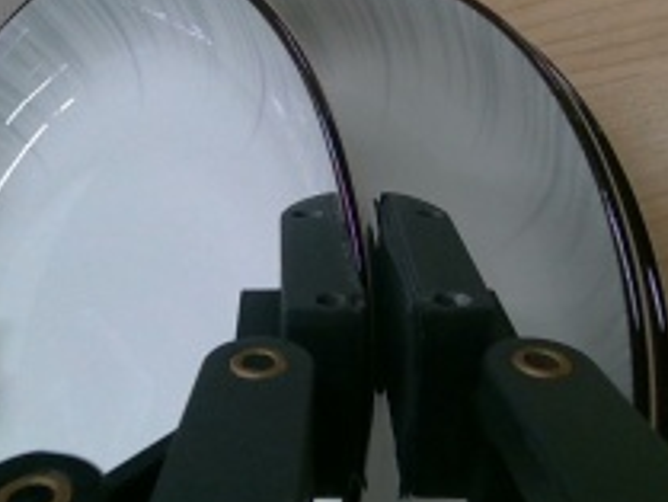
Seen from the camera, point (196, 203) lies at a depth of 16 centimeters.
Measured from the camera, point (378, 55) is 14 centimeters away.
Compared with point (417, 356), point (84, 362) is farther from the lens by 10 centimeters.
Point (417, 356) lies at a distance from point (378, 55) of about 8 centimeters.
